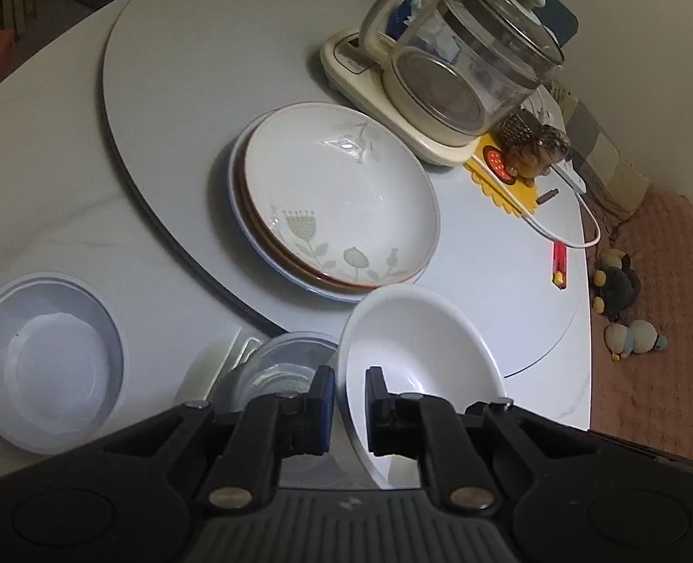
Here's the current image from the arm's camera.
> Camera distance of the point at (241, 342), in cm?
31.7 cm.
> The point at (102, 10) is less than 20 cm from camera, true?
No.
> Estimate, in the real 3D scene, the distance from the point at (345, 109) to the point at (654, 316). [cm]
About 157.9 cm.
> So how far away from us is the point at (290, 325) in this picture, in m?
About 0.322 m from the camera.
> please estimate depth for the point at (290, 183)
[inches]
I'd say 13.3 in.
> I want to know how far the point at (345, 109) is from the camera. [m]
Looks like 0.368 m.
